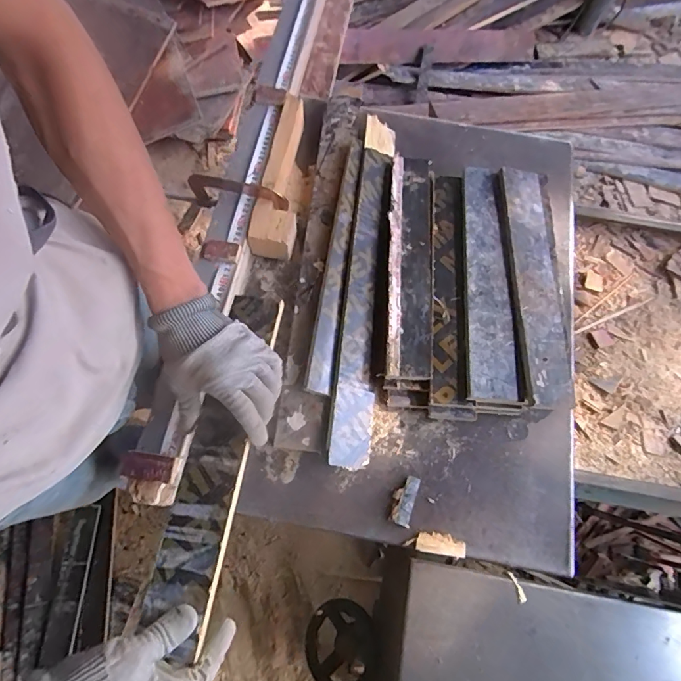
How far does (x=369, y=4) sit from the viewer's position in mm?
1634

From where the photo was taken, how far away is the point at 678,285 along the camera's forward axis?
30.81 inches

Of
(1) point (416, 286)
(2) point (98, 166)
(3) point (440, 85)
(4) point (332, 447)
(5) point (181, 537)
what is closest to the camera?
(2) point (98, 166)

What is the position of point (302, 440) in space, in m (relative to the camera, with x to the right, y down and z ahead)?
(-0.050, 0.132, 0.588)

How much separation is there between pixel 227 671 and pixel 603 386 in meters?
1.125

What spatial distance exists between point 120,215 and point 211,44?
1588mm

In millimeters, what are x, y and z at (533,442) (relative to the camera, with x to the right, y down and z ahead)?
(268, 142, 614)

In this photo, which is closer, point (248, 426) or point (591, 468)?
point (248, 426)

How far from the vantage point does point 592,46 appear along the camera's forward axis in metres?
1.640

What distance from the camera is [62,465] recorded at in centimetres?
41.2

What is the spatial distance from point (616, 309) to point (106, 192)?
0.782 meters

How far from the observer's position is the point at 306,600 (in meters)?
1.112

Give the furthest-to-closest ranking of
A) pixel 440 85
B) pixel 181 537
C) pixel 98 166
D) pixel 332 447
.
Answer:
1. pixel 440 85
2. pixel 332 447
3. pixel 181 537
4. pixel 98 166

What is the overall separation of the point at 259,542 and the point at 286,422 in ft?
2.437

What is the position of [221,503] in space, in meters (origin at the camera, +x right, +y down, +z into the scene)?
(-0.121, 0.166, 0.450)

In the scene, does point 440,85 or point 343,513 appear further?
point 440,85

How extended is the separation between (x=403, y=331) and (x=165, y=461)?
346 millimetres

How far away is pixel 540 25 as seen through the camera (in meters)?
1.645

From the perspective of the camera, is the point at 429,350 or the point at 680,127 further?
the point at 680,127

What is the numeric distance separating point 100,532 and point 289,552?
0.529 metres

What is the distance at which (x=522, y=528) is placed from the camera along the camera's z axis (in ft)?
1.895

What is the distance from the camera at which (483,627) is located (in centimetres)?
54.1

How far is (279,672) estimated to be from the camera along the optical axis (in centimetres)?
112.5
